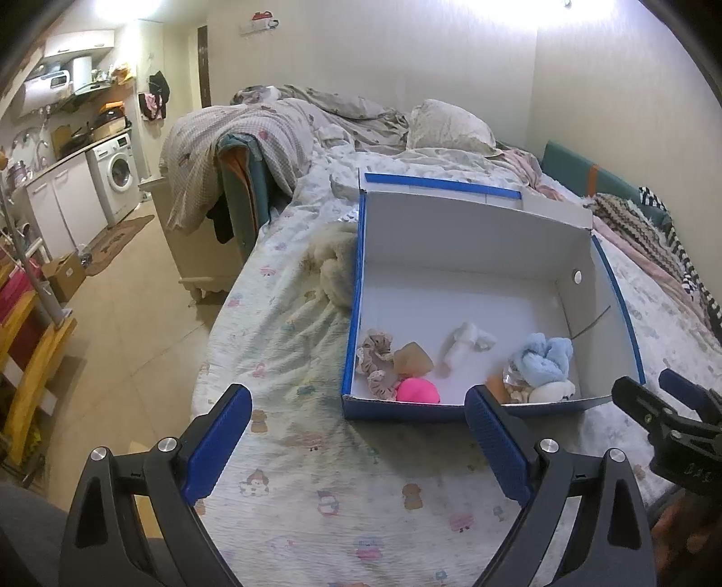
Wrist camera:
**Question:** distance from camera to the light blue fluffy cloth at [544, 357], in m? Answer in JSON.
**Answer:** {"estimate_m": 0.264}

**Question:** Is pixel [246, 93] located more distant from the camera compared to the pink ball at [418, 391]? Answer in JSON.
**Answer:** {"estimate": true}

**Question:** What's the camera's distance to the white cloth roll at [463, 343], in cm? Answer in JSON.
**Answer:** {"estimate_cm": 33.0}

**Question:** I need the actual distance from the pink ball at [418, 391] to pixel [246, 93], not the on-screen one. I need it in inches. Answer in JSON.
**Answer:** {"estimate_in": 49.7}

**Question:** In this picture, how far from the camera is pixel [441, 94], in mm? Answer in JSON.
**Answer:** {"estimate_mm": 1286}

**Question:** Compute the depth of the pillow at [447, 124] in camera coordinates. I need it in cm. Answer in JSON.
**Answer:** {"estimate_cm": 100.8}

